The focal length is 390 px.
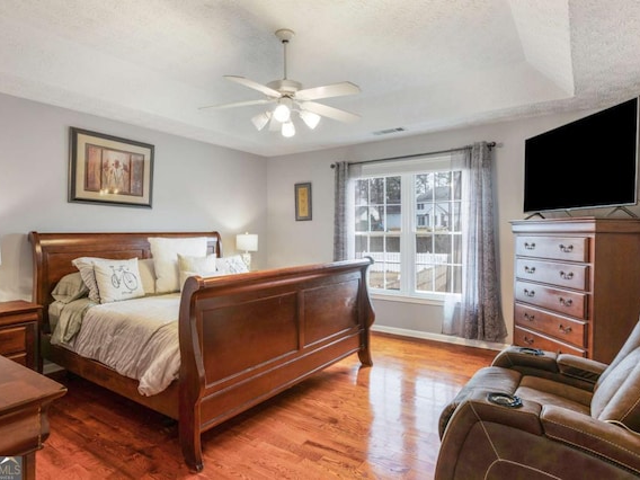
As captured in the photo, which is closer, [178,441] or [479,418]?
[479,418]

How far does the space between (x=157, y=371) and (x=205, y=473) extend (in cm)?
63

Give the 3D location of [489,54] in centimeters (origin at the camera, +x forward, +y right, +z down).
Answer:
(331, 143, -156)

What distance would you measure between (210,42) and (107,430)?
2921 mm

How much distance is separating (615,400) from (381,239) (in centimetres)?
374

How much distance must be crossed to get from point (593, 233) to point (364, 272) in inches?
74.1

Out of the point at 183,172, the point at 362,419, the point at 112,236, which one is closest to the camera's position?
the point at 362,419

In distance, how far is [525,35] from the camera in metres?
2.85

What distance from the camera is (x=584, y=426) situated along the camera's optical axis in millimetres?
1276

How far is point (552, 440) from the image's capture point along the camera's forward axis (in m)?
1.31

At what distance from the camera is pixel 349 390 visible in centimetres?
323

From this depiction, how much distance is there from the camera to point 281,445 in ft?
7.85

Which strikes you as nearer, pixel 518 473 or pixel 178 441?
pixel 518 473

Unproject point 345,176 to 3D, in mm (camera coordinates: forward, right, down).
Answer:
(5133, 332, -840)

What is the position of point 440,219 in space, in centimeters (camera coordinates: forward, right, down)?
(465, 143, -25)

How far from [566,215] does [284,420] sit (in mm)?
3138

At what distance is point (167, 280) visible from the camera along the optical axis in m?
3.79

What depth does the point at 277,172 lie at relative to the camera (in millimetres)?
5918

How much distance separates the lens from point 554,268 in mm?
3078

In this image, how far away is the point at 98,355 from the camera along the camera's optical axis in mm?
2782

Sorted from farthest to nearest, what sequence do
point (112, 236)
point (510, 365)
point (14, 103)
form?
1. point (112, 236)
2. point (14, 103)
3. point (510, 365)

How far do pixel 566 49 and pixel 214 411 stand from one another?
3182 mm
